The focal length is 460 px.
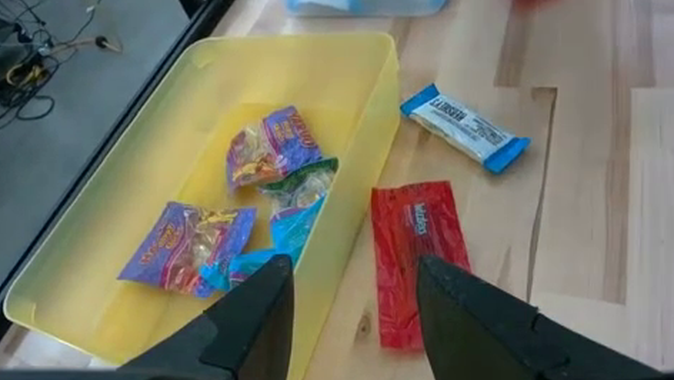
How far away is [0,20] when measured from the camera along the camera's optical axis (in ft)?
9.51

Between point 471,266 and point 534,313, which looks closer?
point 534,313

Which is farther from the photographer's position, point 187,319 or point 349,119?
point 349,119

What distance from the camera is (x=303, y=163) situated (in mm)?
341

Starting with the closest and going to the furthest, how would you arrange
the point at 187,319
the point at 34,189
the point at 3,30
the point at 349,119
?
1. the point at 187,319
2. the point at 349,119
3. the point at 34,189
4. the point at 3,30

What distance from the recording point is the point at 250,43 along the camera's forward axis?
0.36 meters

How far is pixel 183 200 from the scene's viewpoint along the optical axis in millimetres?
368

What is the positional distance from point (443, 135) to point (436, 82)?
63mm

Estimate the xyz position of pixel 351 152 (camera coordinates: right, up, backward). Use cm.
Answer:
(0.8, 2.2, -26.7)

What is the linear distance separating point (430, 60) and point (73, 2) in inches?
137.51

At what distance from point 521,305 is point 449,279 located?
0.050 feet

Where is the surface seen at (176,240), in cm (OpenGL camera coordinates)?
(-11.6, -3.7, -32.8)

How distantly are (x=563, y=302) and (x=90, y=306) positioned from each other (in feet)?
0.99

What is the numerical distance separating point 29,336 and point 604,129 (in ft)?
1.41

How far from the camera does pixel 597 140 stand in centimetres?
29.5

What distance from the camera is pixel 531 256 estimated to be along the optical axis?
10.39 inches

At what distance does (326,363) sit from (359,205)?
0.10m

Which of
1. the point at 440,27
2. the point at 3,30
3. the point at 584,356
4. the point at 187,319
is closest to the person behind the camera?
the point at 584,356

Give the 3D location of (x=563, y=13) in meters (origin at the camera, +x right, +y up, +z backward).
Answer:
(0.177, 0.138, -0.371)

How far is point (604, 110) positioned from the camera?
0.31m

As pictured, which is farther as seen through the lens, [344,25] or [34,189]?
[34,189]

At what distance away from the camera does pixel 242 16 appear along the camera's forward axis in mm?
519

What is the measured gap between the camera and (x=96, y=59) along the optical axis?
2.47 metres
